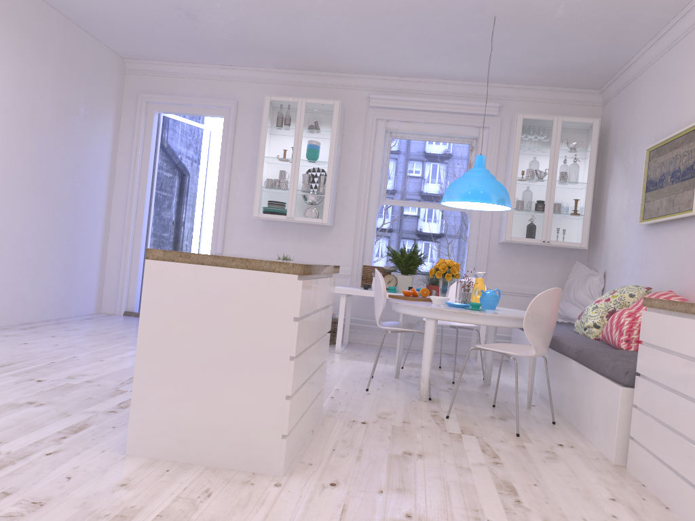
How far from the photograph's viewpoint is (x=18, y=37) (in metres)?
5.13

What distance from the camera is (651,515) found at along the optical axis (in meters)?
2.35

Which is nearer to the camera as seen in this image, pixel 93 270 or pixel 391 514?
pixel 391 514

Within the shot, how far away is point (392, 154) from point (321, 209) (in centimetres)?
113

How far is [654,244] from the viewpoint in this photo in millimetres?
4640

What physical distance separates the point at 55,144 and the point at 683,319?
5503 mm

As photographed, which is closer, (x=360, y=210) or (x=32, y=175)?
(x=32, y=175)

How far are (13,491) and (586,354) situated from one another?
299cm

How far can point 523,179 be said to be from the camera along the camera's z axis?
239 inches

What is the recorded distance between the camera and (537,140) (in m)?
6.06

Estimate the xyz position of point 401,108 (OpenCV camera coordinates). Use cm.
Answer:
(59, -167, 661)

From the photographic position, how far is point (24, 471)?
85.3 inches

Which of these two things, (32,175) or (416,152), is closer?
(32,175)

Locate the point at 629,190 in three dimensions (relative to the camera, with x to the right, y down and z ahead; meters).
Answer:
(2.49, -0.62, 5.32)

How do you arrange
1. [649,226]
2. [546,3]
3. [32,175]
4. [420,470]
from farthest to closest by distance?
1. [32,175]
2. [649,226]
3. [546,3]
4. [420,470]

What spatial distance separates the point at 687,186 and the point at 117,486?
384cm

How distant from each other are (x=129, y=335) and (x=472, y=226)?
3.67 m

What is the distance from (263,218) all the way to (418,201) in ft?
5.70

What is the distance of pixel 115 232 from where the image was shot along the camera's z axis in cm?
695

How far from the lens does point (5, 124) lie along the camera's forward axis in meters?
5.08

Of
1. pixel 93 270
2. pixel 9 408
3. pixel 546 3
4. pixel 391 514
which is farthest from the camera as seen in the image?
pixel 93 270

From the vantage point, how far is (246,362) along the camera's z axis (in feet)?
7.85

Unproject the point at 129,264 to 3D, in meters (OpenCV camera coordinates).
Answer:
(-2.51, 0.04, 6.93)
